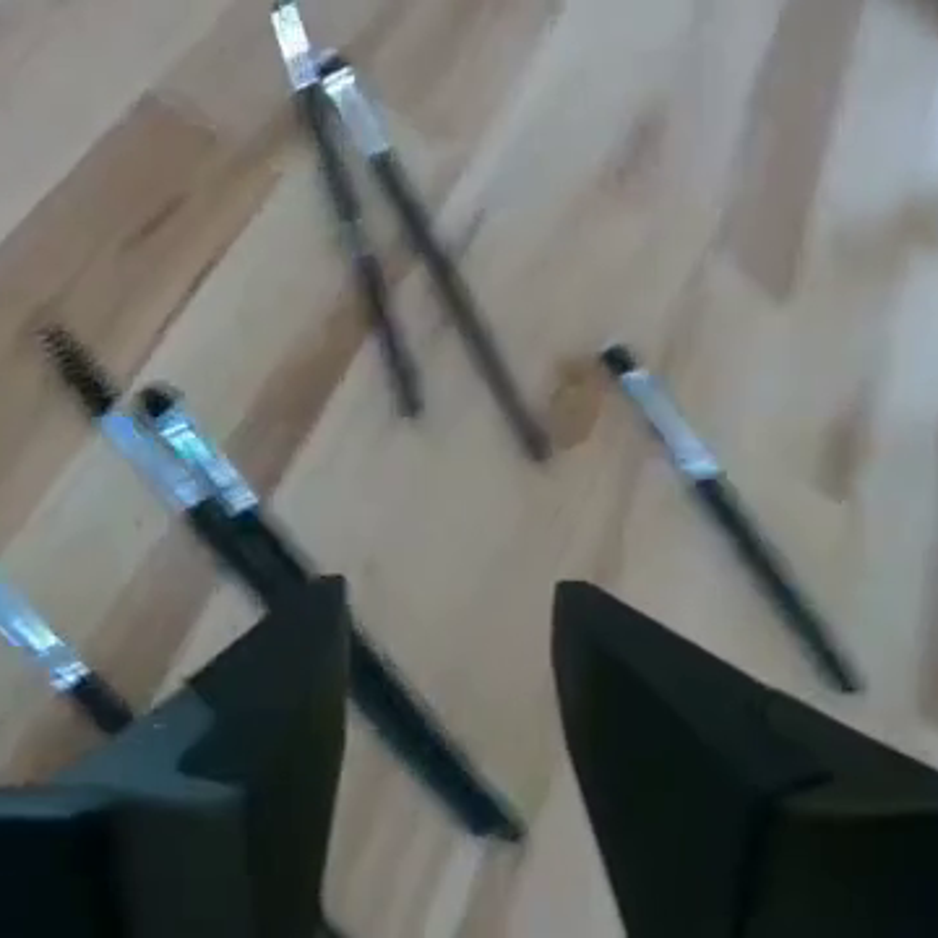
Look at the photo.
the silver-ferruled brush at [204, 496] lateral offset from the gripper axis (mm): 54 to the left
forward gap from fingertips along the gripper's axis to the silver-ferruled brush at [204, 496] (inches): 4
